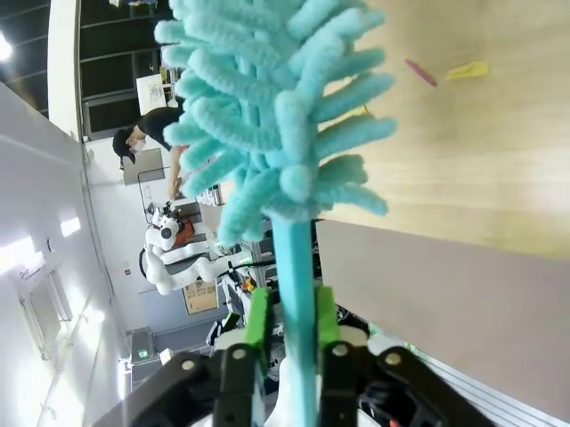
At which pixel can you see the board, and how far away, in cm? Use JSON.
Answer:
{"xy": [499, 159], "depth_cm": 14.7}

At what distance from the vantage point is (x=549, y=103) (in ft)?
0.36

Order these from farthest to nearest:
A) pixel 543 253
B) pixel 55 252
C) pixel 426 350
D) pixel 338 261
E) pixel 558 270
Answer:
pixel 55 252 → pixel 338 261 → pixel 426 350 → pixel 558 270 → pixel 543 253

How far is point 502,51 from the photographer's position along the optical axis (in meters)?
0.12

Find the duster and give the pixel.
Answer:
[267,116]

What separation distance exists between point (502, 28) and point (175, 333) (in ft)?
22.66

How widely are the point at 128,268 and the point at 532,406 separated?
655.1cm

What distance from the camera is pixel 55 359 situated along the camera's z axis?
95.06 inches

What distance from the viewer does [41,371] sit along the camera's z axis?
1996mm

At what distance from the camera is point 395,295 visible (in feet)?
2.53

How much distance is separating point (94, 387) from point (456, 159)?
459.8 cm

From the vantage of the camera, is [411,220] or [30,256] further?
[30,256]

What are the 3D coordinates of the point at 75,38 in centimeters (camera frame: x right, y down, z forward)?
(-393.7, -339.5, 443.9)

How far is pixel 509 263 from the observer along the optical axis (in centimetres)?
45.9

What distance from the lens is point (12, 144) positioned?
2.44 meters

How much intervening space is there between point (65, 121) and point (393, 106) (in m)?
6.26

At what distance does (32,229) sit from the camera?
9.058ft

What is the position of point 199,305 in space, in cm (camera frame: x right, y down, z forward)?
(-95.6, 97.0, 345.2)
